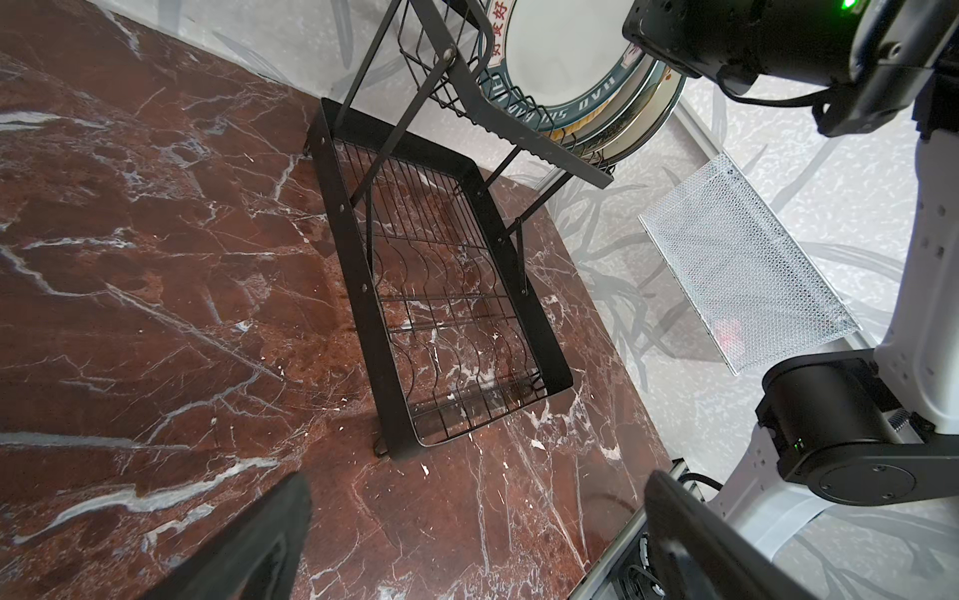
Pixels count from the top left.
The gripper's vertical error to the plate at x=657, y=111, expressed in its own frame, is nine centimetres up.
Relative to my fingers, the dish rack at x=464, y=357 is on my left.
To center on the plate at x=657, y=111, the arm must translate right.
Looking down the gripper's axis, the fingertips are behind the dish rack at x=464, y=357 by thirty-two centimetres.
